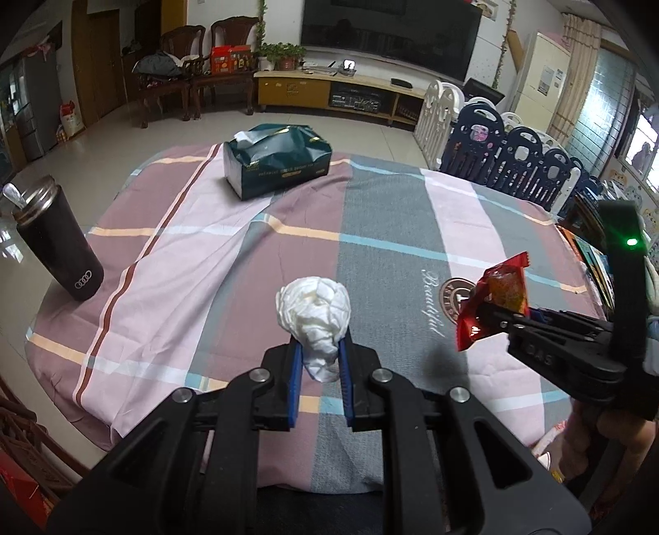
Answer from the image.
Q1. how far away is the spot at 213,218 from the camera in this shot
Report lengths in inches. Tell me briefly.
A1. Close to 12.9 inches.

Q2. How far back is the spot at 454,150 relative to the spot at 437,266, as seen by the camera in inches? Answer in a sentence.
A2. The spot at 454,150 is 39.0 inches farther back.

Q3. How far back is the spot at 276,266 relative to the spot at 347,468, as seen by the camera in inches? Answer in a sentence.
A3. It's 5.1 inches deeper.

Q4. Is the white tissue wad seen at 315,321 nearer the camera than the spot at 306,49, or is it the reverse? Answer in a sentence.
A4. The white tissue wad seen at 315,321 sits closer.

Q5. For this image, determine the depth of the spot at 329,70. Report lengths in inches. Tell me briefly.
A5. 69.7 inches from the camera.

Q6. Distance of the spot at 347,468 relative to the spot at 329,70 in inches? Answer in a sentence.
A6. That's roughly 97.9 inches.

Q7. Estimate the real-world distance between the white tissue wad seen at 315,321 and the spot at 276,266. Report lengths in inches. Tell me briefly.
A7. Close to 7.4 inches.

